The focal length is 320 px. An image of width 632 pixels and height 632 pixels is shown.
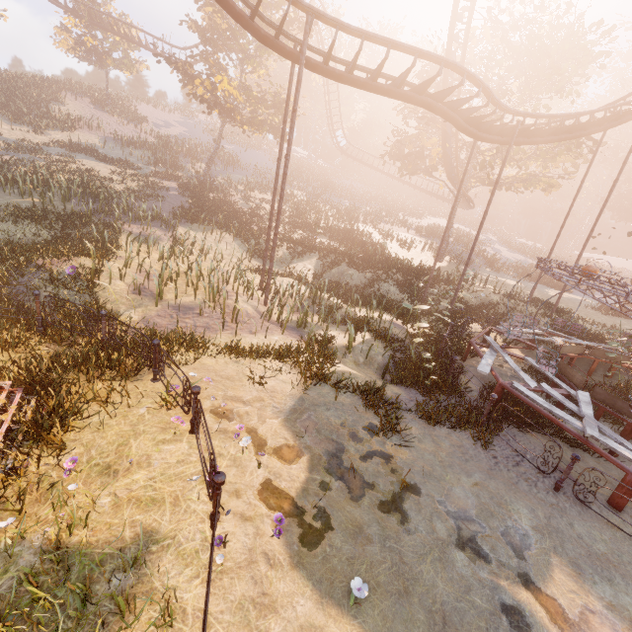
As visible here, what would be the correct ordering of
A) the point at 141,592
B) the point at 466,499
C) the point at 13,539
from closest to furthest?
1. the point at 141,592
2. the point at 13,539
3. the point at 466,499

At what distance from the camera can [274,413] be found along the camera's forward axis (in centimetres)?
707

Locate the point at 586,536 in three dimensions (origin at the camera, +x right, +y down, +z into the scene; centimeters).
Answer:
(482, 394, 564)

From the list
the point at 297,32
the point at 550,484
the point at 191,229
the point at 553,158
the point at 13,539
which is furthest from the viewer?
the point at 297,32

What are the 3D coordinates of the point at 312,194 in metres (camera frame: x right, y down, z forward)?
(-0.44, -15.58, 40.38)

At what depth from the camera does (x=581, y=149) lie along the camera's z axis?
2394 cm

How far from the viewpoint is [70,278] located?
10617mm

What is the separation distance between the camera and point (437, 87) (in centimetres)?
2391

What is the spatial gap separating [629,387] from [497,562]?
11819mm

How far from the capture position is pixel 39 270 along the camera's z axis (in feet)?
34.9

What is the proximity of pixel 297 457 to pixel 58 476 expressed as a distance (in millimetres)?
3803

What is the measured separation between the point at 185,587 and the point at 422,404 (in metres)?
6.41

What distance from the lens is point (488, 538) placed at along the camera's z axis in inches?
204

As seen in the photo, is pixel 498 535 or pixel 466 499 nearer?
pixel 498 535

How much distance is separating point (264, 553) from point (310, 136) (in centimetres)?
7477

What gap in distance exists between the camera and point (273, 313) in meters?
12.5

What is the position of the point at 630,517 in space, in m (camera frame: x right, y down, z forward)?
(6.28, 4.03, 6.31)

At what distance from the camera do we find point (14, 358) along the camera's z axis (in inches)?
297

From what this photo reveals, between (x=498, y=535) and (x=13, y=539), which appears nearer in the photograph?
(x=13, y=539)

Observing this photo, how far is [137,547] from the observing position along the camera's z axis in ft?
13.3

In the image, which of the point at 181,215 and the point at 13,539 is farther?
the point at 181,215

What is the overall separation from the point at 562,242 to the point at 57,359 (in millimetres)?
80367

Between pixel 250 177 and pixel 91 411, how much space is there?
37.8 m
